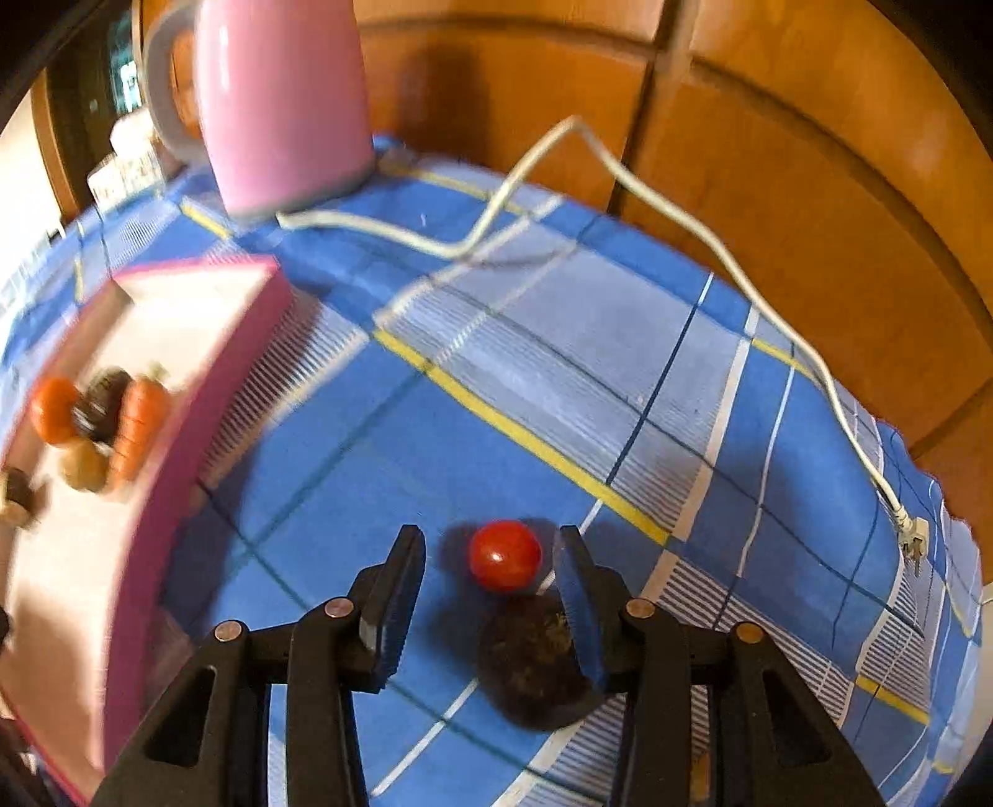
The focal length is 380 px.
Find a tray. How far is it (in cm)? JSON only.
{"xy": [211, 398], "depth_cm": 13.4}
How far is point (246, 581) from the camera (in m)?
0.118
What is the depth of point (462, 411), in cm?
16.6
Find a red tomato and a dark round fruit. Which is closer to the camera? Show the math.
Red tomato: pixel (504, 554), depth ≈ 12.1 cm
Dark round fruit: pixel (531, 662), depth ≈ 9.8 cm
Compare the depths: 9.8 < 12.1
Answer: dark round fruit
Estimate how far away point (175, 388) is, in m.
0.152
